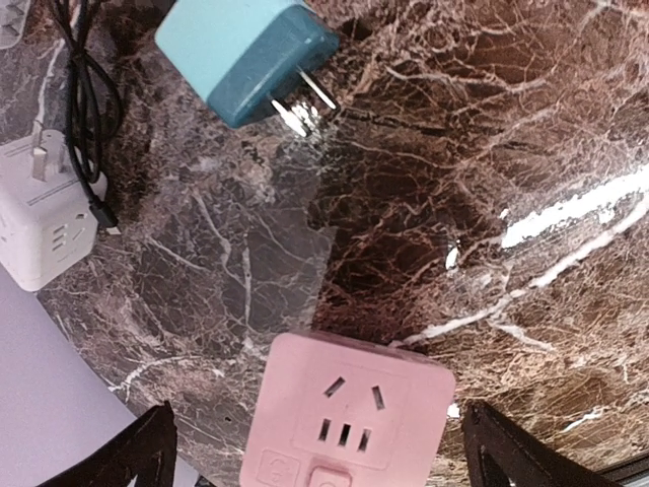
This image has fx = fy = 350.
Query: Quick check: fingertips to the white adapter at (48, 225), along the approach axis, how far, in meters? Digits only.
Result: 0.051
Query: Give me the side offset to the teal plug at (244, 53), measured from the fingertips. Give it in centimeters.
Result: left: 2.2
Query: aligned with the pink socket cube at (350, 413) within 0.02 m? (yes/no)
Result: yes
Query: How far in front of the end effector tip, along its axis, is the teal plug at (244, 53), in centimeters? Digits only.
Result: 3.6
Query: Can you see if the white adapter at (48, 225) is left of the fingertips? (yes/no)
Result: yes
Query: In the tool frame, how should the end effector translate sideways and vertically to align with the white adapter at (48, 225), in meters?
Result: left: 0.120, up: 0.045
